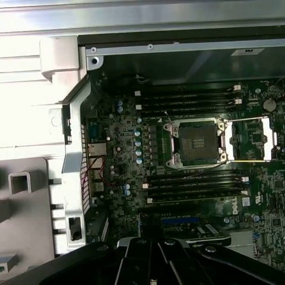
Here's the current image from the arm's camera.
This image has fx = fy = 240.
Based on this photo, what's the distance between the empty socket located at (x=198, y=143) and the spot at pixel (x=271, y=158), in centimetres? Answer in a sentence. The segment joining the empty socket located at (x=198, y=143) and the spot at pixel (x=271, y=158) has a length of 10.0 cm.
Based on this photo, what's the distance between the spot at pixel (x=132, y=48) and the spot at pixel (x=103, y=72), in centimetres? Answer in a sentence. The segment joining the spot at pixel (x=132, y=48) and the spot at pixel (x=103, y=72) has a length of 7.6 cm.
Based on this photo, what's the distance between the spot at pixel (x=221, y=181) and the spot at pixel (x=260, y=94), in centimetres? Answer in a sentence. The segment joining the spot at pixel (x=221, y=181) and the spot at pixel (x=260, y=94) has a length of 14.8 cm.
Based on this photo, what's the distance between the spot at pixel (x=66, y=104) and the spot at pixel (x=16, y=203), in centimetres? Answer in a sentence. The segment joining the spot at pixel (x=66, y=104) and the spot at pixel (x=16, y=203) has a length of 23.1 cm.
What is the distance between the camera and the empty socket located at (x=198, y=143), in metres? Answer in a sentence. Measured from the camera, the empty socket located at (x=198, y=143) is 0.357 m away.
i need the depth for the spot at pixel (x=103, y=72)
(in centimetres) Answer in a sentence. Along the camera's viewing axis, the spot at pixel (x=103, y=72) is 27.4 cm out.
